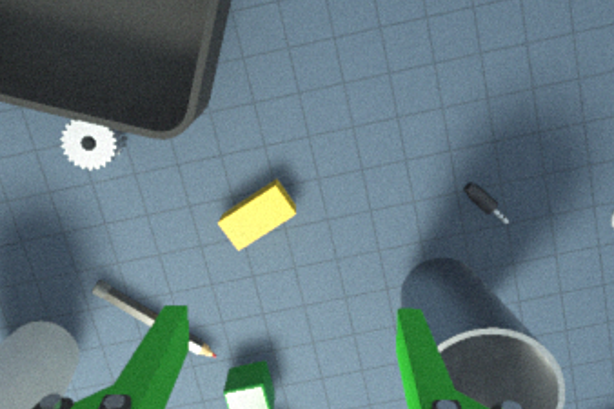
- the cube at (249, 393) along-axis offset from the gripper tips: 14.2 centimeters
- finger-to-cup at (484, 357) gap: 19.7 centimeters
- claw alignment to the gear: 12.7 centimeters to the left / 2.4 centimeters up
- fingers to the pencil at (142, 313) forward along the tool axis: 15.7 centimeters
- L/R offset from the jaws to the pencil at (142, 313): 10.5 centimeters to the left
- jaw tips to the gear forward along the tool axis: 14.6 centimeters
- tip-to-pixel (29, 353) offset: 16.3 centimeters to the left / 9.5 centimeters down / 12.8 centimeters forward
